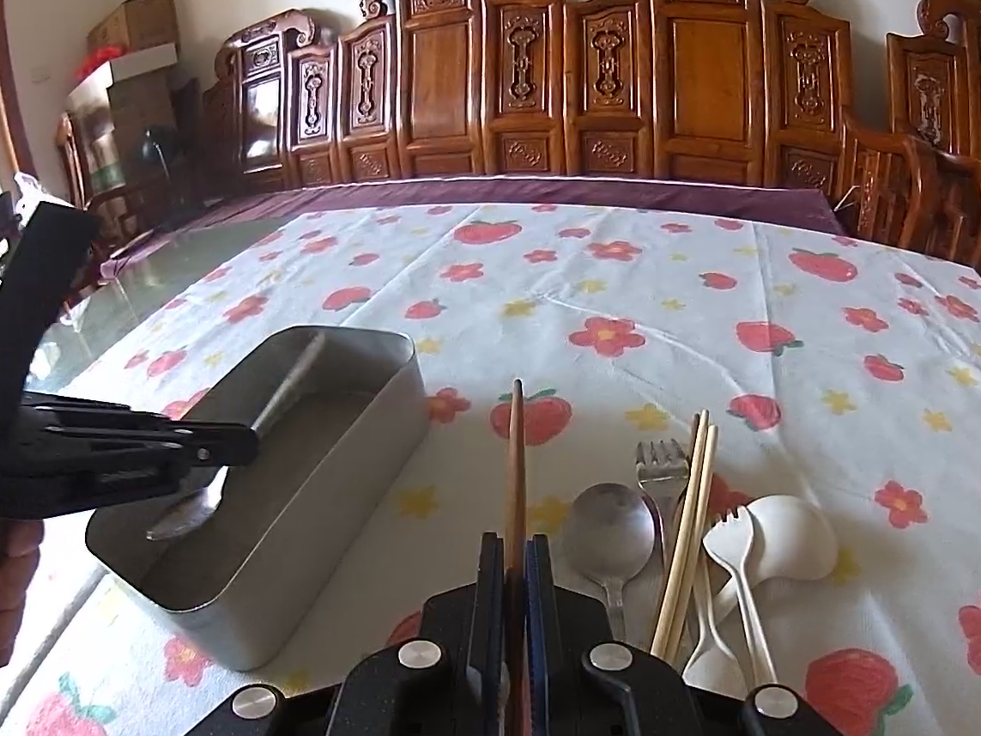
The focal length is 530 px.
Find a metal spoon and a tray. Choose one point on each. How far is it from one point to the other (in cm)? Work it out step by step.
Metal spoon: at (609, 533), depth ≈ 24.8 cm
Tray: at (238, 584), depth ≈ 18.2 cm
Offset in the image plane ≈ 15.5 cm
Depth offset = 24.8 - 18.2 = 6.6 cm
Distance = √(offset in the image plane² + depth offset²) = √(15.5² + 6.6²) = 16.8 cm
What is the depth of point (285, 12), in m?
1.221
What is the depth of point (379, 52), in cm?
122.4
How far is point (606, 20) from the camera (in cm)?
99.8
